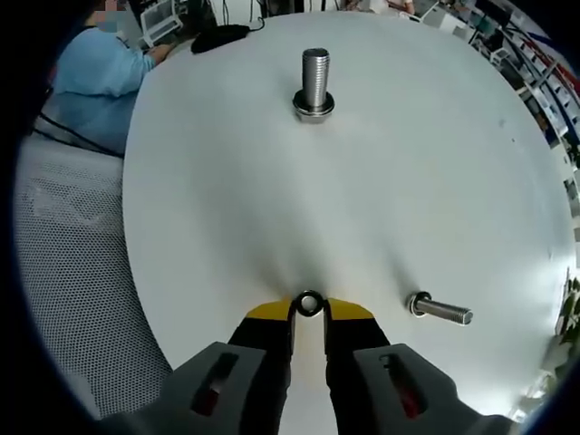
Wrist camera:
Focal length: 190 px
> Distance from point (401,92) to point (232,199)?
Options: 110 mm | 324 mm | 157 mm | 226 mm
226 mm
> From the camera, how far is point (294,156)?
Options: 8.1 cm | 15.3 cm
15.3 cm
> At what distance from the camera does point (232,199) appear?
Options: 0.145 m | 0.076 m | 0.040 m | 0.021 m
0.145 m
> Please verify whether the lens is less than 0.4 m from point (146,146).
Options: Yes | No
Yes
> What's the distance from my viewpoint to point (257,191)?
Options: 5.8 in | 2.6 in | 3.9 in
5.8 in
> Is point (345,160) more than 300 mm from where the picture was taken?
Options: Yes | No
No
